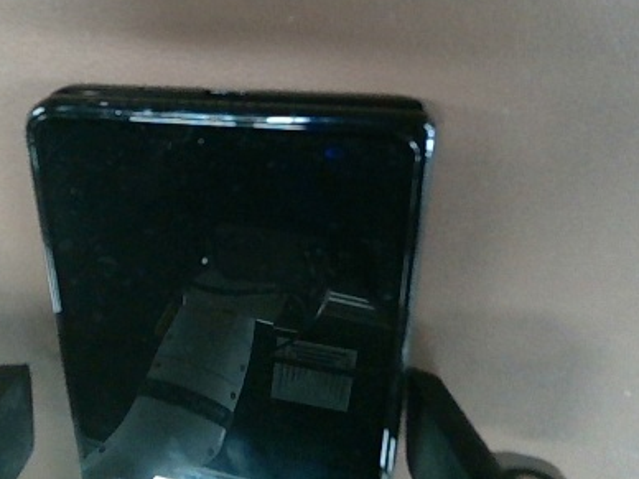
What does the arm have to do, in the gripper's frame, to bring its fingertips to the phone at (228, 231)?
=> right 0.3 cm, up 5.0 cm, back 4.1 cm
